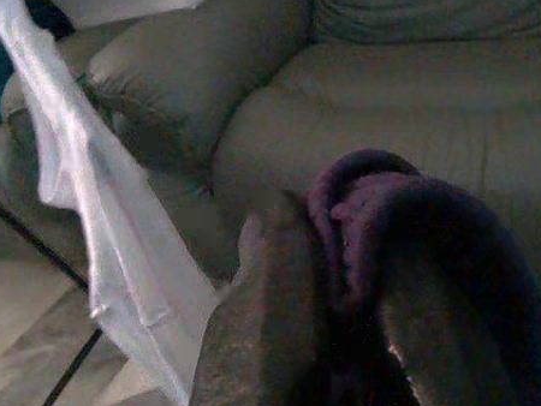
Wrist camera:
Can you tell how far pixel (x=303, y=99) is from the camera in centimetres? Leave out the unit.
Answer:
78
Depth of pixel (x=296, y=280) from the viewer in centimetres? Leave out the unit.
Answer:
6
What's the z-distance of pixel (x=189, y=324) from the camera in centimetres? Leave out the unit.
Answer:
52
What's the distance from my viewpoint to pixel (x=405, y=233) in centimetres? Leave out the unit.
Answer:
7
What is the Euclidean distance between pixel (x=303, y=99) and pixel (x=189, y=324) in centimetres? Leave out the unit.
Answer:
42
